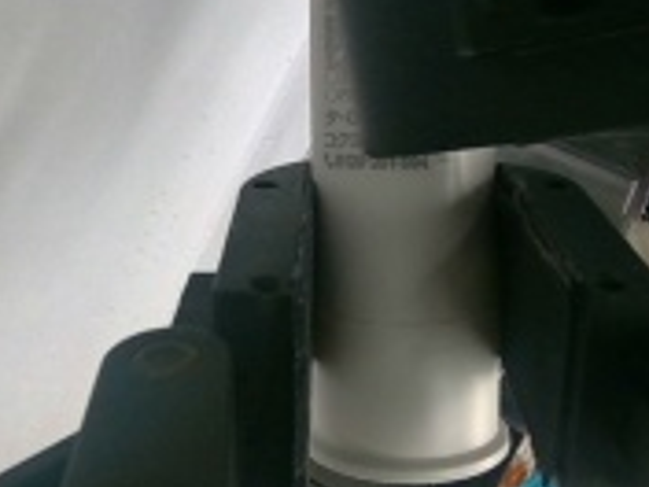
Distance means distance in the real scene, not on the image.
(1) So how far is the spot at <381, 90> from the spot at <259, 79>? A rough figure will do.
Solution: 6 inches.
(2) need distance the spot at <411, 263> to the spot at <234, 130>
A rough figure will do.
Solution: 5 inches.
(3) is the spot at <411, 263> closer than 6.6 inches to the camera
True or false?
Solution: True.
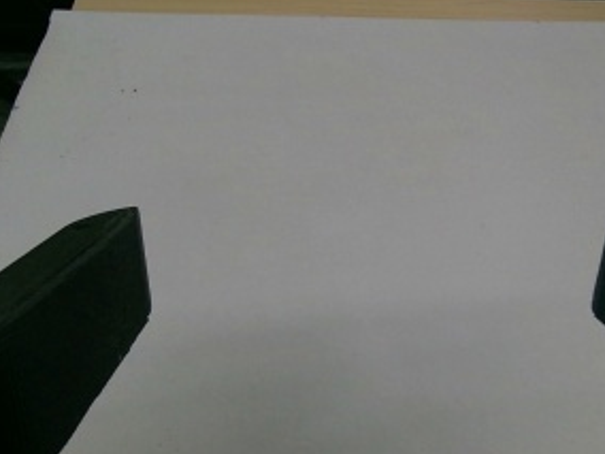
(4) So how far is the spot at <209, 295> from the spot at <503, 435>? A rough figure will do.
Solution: 5 inches.
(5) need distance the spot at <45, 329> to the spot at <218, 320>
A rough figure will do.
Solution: 6 inches.
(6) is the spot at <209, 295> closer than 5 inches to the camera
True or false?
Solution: False.
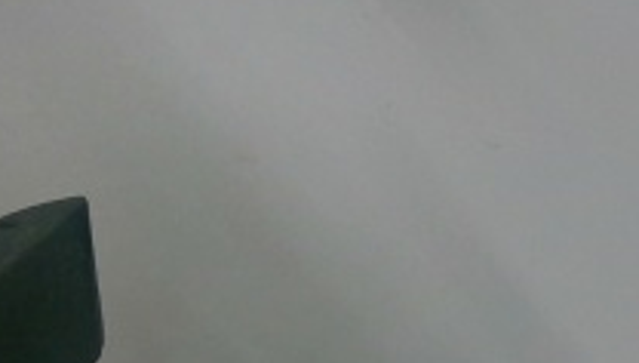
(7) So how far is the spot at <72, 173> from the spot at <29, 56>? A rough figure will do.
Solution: 1 inch.
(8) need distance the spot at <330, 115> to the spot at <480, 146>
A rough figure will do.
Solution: 2 inches.
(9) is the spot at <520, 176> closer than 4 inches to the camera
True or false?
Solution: False.
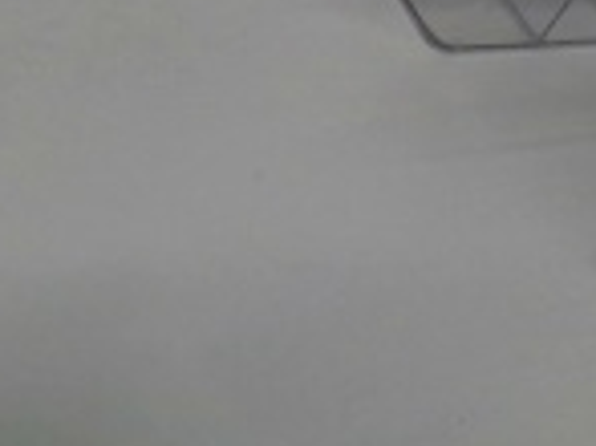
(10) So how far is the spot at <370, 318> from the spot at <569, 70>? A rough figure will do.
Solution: 5 inches.
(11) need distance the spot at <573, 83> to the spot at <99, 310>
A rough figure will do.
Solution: 7 inches.
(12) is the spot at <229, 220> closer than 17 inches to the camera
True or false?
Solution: True.
